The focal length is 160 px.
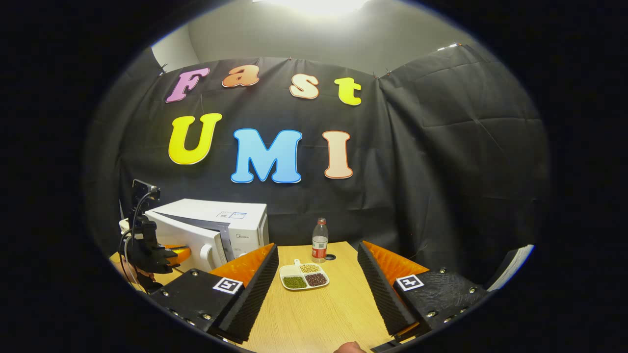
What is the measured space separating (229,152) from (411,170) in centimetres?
95.9

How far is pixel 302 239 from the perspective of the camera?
770 mm

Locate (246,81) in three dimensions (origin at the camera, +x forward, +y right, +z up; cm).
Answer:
(69.6, -41.2, 66.5)

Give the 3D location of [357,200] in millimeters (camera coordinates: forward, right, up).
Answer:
(863, 239, -137)

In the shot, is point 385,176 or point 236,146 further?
point 385,176

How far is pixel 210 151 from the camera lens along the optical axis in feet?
2.121

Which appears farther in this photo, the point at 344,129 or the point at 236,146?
the point at 344,129

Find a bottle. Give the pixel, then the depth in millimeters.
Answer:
(320, 240), 558 millimeters

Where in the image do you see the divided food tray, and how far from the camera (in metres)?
[304,275], 0.445 metres

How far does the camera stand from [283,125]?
30.13 inches

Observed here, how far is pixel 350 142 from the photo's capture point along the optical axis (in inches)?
34.15

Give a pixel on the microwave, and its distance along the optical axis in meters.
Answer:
[230, 220], 0.398 meters

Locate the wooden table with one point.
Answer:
[319,318]

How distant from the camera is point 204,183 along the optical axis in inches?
25.02

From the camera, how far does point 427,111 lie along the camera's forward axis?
0.623 metres

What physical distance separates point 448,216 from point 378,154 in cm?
57.4

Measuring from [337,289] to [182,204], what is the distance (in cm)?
70.0

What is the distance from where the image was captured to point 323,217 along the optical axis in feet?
2.647

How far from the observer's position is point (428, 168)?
666mm

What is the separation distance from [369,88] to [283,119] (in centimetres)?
70.9

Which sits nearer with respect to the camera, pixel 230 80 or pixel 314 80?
pixel 230 80
